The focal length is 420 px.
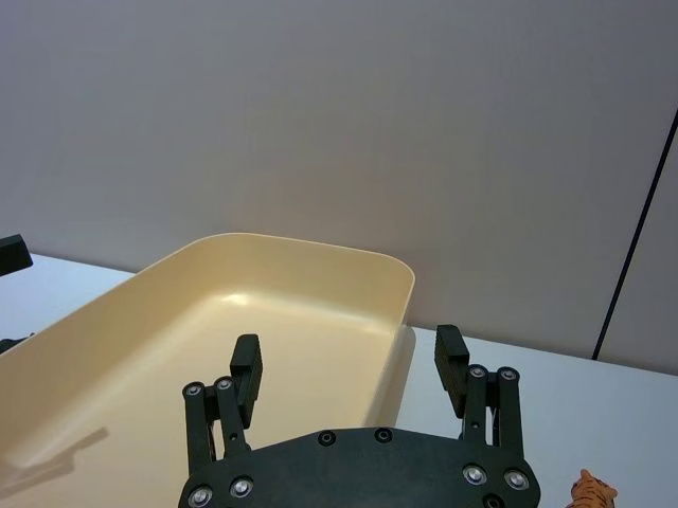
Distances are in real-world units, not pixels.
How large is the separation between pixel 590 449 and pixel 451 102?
30.7 cm

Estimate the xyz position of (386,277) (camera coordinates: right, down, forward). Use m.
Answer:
(0.047, 0.025, 0.433)

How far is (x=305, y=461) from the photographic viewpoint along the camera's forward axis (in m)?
0.109

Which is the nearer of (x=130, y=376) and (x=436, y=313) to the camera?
(x=130, y=376)

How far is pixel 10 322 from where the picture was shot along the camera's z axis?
44.9cm

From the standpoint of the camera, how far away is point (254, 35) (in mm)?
379

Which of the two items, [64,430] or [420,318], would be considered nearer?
[64,430]

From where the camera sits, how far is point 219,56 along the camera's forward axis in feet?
1.302

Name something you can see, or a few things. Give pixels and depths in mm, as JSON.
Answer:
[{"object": "orange striped toy", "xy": [592, 492], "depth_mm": 234}]

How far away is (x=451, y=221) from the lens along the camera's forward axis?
0.409 metres

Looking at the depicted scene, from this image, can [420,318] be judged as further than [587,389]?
Yes

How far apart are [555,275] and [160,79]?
443 mm

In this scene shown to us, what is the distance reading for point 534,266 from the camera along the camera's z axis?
1.335 ft

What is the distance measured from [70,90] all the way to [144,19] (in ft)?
0.431

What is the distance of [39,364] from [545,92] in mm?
444

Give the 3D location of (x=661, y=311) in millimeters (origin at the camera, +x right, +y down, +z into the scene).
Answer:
(306, 55, 393)

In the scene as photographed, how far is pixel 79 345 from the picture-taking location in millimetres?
333

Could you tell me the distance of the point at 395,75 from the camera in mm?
362
